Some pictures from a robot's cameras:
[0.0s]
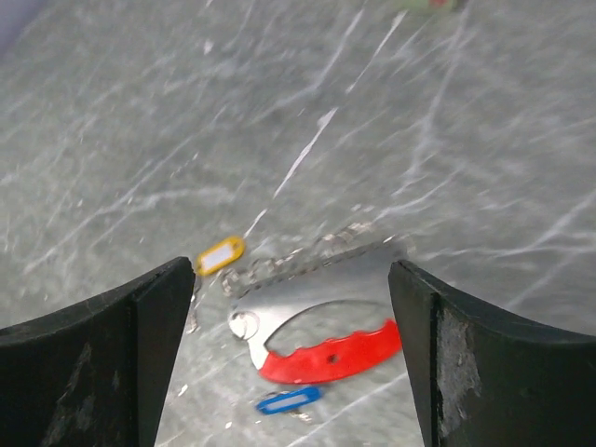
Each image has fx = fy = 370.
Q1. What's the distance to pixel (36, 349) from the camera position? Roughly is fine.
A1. about 6 cm

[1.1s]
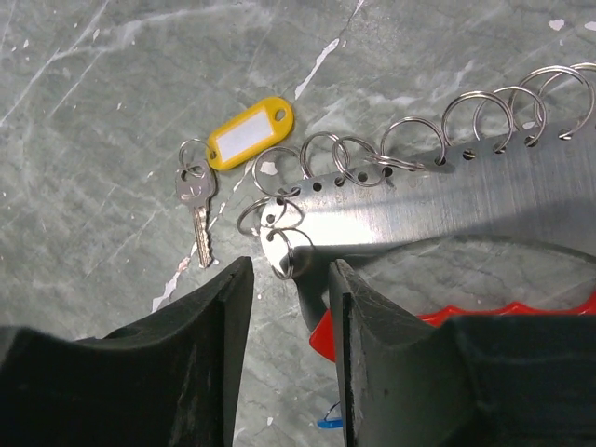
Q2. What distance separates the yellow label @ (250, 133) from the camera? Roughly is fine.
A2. about 17 cm

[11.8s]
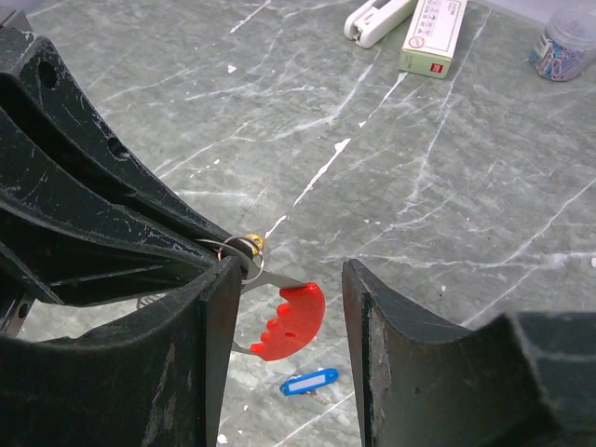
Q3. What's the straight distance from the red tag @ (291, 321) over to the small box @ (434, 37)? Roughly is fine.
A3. about 36 cm

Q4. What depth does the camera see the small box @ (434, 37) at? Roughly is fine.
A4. about 40 cm

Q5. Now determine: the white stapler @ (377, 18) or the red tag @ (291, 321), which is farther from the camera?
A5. the white stapler

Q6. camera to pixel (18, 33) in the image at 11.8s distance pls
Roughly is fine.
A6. about 11 cm

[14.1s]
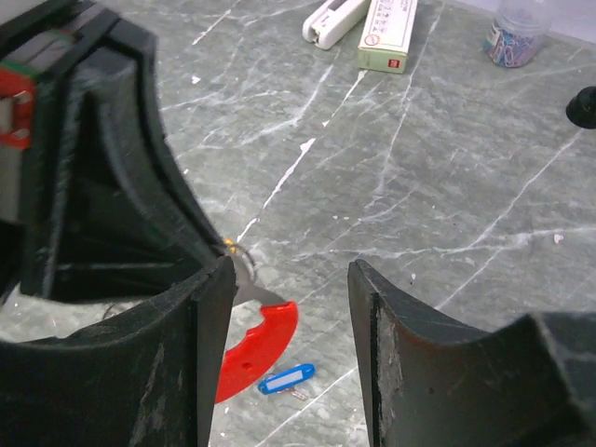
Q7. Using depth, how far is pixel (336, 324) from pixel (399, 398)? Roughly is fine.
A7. about 26 cm

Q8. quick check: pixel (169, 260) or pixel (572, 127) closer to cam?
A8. pixel (169, 260)

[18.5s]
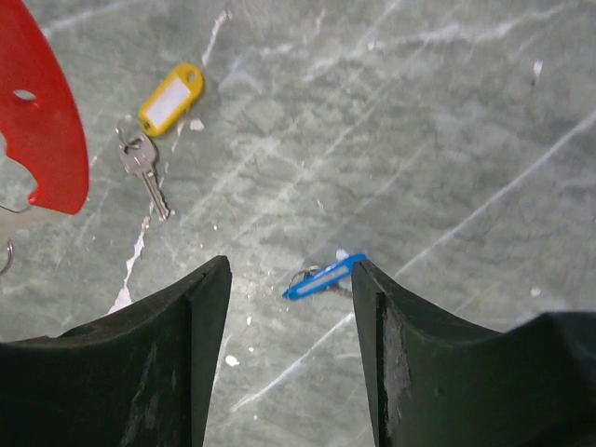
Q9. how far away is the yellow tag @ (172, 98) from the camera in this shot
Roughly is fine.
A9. about 21 cm

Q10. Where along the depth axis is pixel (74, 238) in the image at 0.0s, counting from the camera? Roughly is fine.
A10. about 38 cm

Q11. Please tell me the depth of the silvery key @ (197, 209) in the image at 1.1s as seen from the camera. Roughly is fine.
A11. about 18 cm

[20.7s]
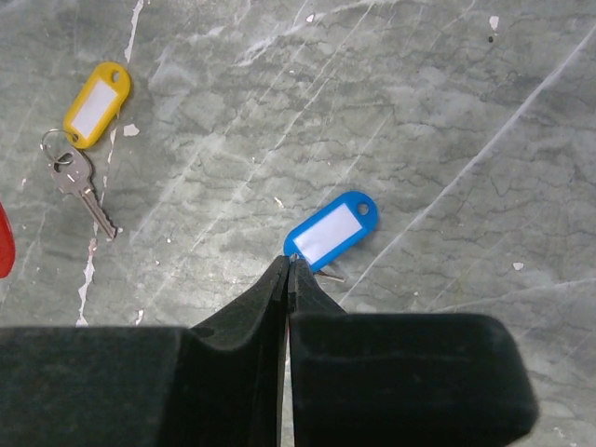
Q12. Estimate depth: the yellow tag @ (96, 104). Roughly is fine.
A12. about 18 cm

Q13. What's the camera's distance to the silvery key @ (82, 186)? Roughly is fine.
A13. about 20 cm

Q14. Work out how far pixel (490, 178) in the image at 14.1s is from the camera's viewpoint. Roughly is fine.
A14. about 37 cm

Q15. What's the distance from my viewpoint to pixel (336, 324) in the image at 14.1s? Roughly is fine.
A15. about 32 cm

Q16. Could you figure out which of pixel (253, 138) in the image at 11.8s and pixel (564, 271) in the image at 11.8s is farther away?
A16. pixel (253, 138) in the image at 11.8s

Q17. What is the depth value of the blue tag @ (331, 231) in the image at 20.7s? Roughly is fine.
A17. about 17 cm

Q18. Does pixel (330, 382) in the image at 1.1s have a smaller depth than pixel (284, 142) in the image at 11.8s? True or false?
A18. true

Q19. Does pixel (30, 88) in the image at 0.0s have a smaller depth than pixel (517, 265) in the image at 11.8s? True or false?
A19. false

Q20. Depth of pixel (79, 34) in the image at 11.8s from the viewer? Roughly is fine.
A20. about 50 cm

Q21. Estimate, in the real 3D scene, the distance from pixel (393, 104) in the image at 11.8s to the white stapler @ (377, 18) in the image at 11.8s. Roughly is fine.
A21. about 11 cm

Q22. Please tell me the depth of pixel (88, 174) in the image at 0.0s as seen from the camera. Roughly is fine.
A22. about 40 cm

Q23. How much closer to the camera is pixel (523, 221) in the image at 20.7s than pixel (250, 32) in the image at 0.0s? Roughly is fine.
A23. 23 cm

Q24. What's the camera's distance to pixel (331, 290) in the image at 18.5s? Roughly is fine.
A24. about 20 cm

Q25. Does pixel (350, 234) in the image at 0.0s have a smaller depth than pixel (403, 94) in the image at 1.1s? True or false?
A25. false

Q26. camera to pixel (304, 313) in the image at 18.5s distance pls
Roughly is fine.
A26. about 21 cm

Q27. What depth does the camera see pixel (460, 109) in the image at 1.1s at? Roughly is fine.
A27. about 14 cm

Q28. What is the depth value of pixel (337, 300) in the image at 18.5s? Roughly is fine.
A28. about 20 cm

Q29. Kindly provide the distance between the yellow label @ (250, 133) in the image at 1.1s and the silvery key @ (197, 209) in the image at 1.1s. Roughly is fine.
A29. about 5 cm

